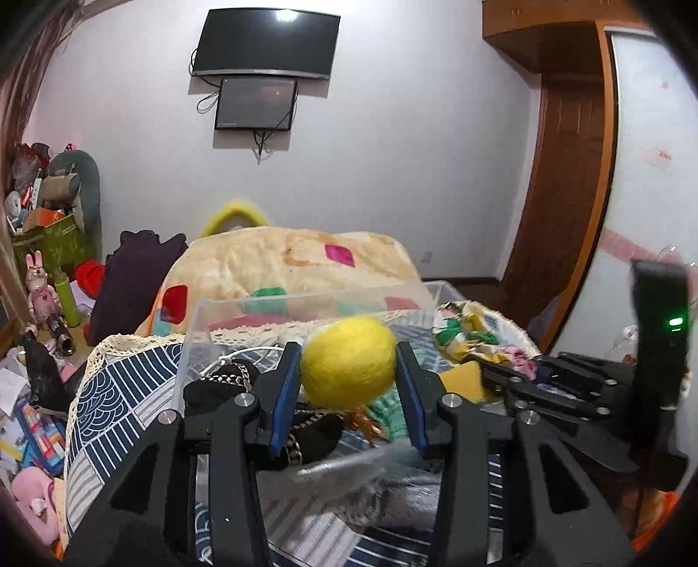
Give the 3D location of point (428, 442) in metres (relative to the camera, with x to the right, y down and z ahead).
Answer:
(0.022, 0.045, 0.063)

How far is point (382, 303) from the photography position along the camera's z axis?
10.99 inches

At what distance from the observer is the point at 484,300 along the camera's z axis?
6.497 ft

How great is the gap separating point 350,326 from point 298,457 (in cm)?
6.6

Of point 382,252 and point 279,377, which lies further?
point 382,252

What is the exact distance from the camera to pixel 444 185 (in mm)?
1658

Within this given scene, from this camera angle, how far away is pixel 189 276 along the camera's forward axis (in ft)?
1.792

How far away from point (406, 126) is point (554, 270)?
4.900 ft

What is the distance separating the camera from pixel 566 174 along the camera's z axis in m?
1.393

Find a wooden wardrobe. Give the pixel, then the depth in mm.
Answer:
[567,175], 1389 mm

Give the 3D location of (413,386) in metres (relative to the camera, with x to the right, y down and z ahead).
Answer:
(0.023, 0.036, 0.087)

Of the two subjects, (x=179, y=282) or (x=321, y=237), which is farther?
(x=321, y=237)

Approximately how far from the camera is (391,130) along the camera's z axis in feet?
4.540

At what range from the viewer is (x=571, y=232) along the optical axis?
56.05 inches

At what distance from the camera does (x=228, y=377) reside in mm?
138

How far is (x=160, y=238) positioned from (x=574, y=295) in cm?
223.5

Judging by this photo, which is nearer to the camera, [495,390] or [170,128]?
[495,390]

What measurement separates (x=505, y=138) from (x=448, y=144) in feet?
2.010

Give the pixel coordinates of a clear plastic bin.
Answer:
[306,301]

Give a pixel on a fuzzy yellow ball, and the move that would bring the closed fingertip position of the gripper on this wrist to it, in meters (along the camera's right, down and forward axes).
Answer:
[349,361], offset (0.000, -0.003, -0.026)
